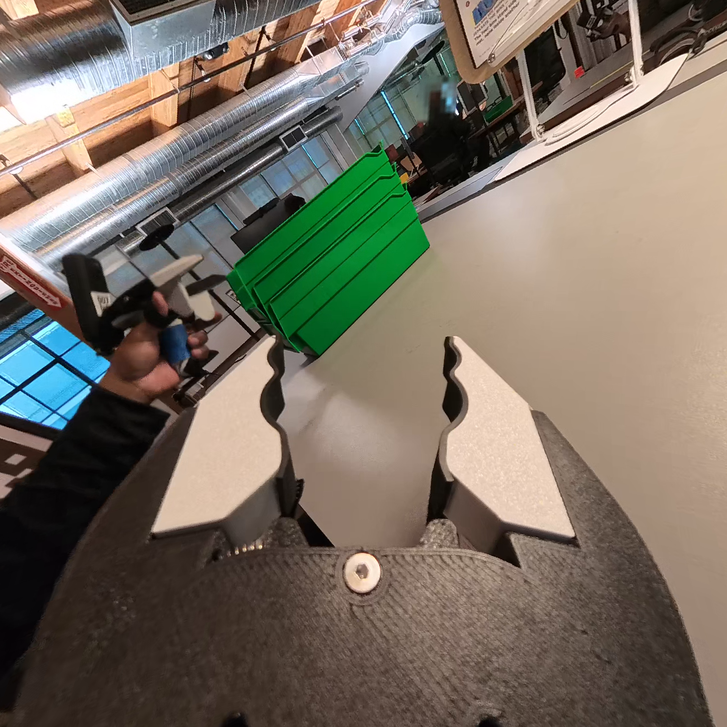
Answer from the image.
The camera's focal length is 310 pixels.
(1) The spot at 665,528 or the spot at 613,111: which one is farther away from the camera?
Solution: the spot at 613,111
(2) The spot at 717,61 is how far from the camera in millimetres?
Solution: ~341 mm
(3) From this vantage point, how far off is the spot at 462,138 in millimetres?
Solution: ~3546 mm
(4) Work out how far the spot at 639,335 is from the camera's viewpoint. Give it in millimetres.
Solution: ~151 mm
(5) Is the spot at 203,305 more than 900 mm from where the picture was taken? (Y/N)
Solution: N
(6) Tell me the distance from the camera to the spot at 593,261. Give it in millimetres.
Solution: ~216 mm
